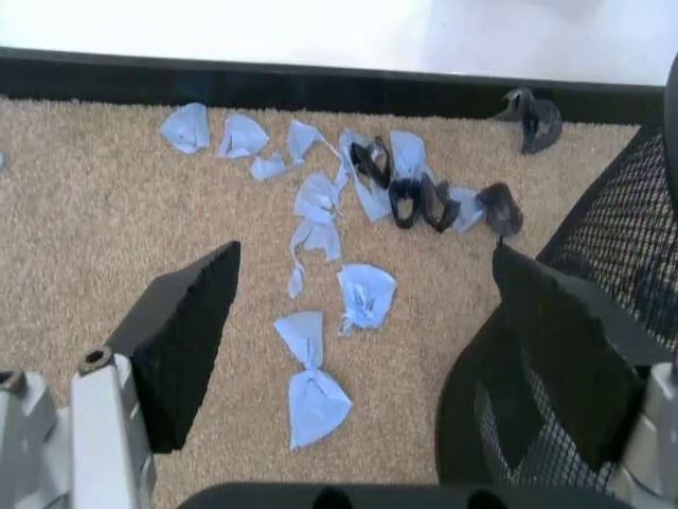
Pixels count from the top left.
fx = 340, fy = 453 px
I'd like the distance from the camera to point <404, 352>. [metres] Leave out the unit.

0.353

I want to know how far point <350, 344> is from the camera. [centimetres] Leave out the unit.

34.9

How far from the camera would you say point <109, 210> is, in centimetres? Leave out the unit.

37.0

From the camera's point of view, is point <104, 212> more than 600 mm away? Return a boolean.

False

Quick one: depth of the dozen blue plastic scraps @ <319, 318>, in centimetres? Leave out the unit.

35.1

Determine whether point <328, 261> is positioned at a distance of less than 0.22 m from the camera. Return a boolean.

False

